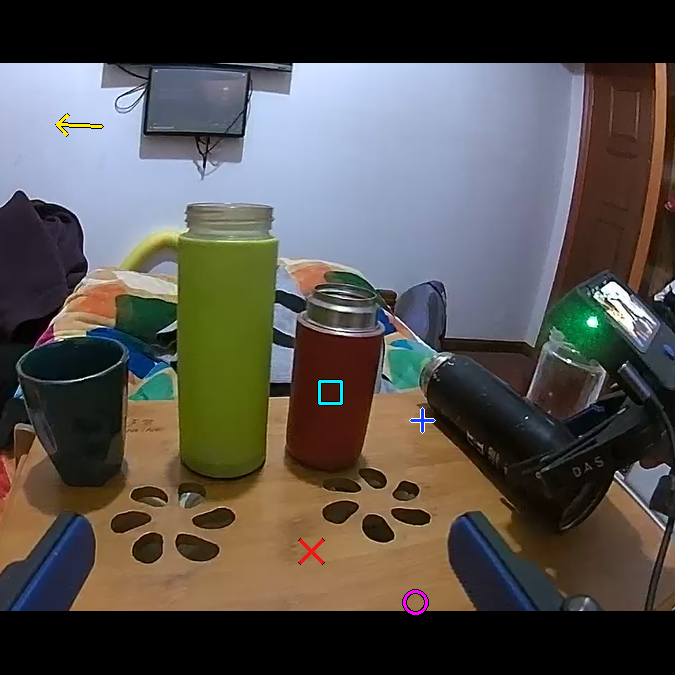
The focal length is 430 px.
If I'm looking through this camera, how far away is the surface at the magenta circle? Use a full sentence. From where the picture was taken, the surface at the magenta circle is about 20.0cm away.
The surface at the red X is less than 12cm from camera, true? no
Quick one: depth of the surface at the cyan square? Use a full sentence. Seen from the camera, the surface at the cyan square lies at a depth of 28.2cm.
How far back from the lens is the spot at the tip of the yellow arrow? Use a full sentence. The spot at the tip of the yellow arrow appears at a camera distance of 129.6cm.
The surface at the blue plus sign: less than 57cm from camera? yes
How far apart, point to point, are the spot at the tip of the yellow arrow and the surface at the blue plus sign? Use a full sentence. The segment joining the spot at the tip of the yellow arrow and the surface at the blue plus sign has a length of 177.2cm.
